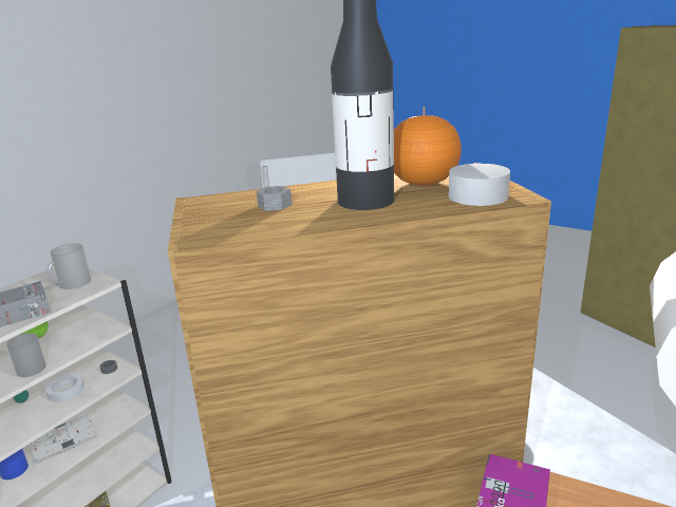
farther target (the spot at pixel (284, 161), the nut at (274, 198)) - The spot at pixel (284, 161).
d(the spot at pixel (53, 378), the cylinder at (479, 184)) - 1633 mm.
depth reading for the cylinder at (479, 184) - 541 mm.
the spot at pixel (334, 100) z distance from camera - 531 mm.
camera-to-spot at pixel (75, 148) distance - 2537 mm.
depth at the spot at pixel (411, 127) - 585 mm.
